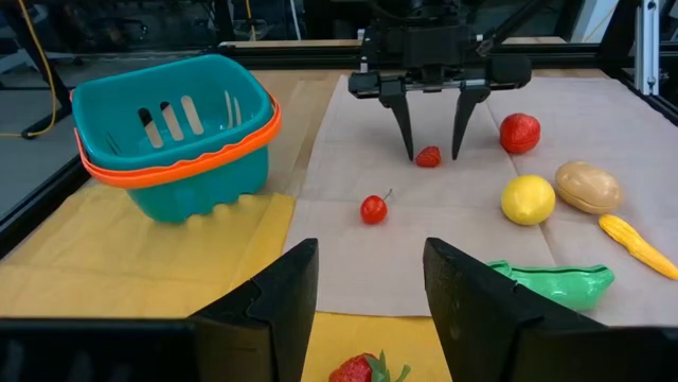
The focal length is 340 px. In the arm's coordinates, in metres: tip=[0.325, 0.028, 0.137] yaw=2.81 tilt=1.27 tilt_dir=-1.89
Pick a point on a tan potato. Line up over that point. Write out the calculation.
Tan potato: at (588, 186)
Going straight down, the gripper lands: below the image
Gap right in the image ≈ 0.205 m
Gap up in the image ≈ 0.171 m
Image right, in the arm's axes = (cos(yaw), sin(yaw)) = (cos(2.81), sin(2.81)) = (-0.946, 0.326)
Image up, in the arm's axes = (-sin(yaw), cos(yaw)) = (-0.326, -0.946)
Move = gap right × image right + gap up × image up = 0.205 × (-0.946, 0.326) + 0.171 × (-0.326, -0.946) = (-0.250, -0.095) m
Goal = tip + move = (0.325, 0.028) + (-0.250, -0.095) = (0.075, -0.067) m
Distance to move = √((-0.250)² + (-0.095)²) = 0.267 m
Lined up already (within 0.02 m)? 0.267 ≥ 0.02, so no
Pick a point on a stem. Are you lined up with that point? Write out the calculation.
Stem: at (389, 193)
Going straight down, the gripper lands: below the image
Gap right in the image ≈ 0.031 m
Gap up in the image ≈ 0.202 m
Image right, in the arm's axes = (cos(yaw), sin(yaw)) = (cos(2.81), sin(2.81)) = (-0.946, 0.326)
Image up, in the arm's axes = (-sin(yaw), cos(yaw)) = (-0.326, -0.946)
Move = gap right × image right + gap up × image up = 0.031 × (-0.946, 0.326) + 0.202 × (-0.326, -0.946) = (-0.095, -0.181) m
Goal = tip + move = (0.325, 0.028) + (-0.095, -0.181) = (0.230, -0.153) m
Distance to move = √((-0.095)² + (-0.181)²) = 0.204 m
Lined up (within 0.02 m)? 0.204 ≥ 0.02, so no
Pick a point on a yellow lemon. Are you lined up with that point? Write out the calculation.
Yellow lemon: at (528, 198)
Going straight down, the gripper lands: below the image
Gap right in the image ≈ 0.142 m
Gap up in the image ≈ 0.153 m
Image right, in the arm's axes = (cos(yaw), sin(yaw)) = (cos(2.81), sin(2.81)) = (-0.946, 0.326)
Image up, in the arm's axes = (-sin(yaw), cos(yaw)) = (-0.326, -0.946)
Move = gap right × image right + gap up × image up = 0.142 × (-0.946, 0.326) + 0.153 × (-0.326, -0.946) = (-0.184, -0.098) m
Goal = tip + move = (0.325, 0.028) + (-0.184, -0.098) = (0.141, -0.070) m
Distance to move = √((-0.184)² + (-0.098)²) = 0.208 m
Lined up (within 0.02 m)? 0.208 ≥ 0.02, so no
